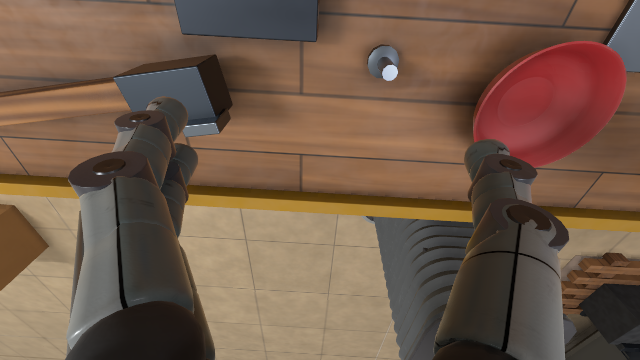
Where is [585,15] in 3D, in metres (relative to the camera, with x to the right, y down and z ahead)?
(0.281, -0.174, 0.281)

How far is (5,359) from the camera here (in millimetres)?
3300

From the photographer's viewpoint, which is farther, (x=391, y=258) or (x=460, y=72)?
(x=391, y=258)

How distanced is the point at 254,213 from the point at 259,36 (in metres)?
1.464

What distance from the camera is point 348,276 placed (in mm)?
2003

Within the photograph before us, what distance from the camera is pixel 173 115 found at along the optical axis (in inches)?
4.28

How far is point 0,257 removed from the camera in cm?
162.5

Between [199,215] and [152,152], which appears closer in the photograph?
[152,152]

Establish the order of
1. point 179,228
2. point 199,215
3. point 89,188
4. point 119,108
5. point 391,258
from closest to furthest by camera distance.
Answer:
point 89,188
point 179,228
point 119,108
point 391,258
point 199,215

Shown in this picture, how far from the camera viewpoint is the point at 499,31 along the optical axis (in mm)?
292

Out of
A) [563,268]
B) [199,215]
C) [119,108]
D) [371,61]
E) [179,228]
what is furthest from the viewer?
[563,268]

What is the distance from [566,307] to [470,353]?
2859mm

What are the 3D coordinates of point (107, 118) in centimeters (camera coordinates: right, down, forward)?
(-29.8, -8.6, 37.2)

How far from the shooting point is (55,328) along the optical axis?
8.937 ft

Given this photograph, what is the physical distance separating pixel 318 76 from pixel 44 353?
4823 millimetres

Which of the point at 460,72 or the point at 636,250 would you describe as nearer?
the point at 460,72

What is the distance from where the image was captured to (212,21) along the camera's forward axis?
265 millimetres

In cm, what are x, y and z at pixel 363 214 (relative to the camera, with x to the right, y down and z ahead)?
(7.0, 5.6, 42.8)

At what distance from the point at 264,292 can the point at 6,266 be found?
1639 mm

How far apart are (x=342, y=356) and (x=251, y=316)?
1.183 meters

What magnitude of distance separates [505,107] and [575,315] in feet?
9.622

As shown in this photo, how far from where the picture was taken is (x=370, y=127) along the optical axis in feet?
1.198

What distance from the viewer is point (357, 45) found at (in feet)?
1.003
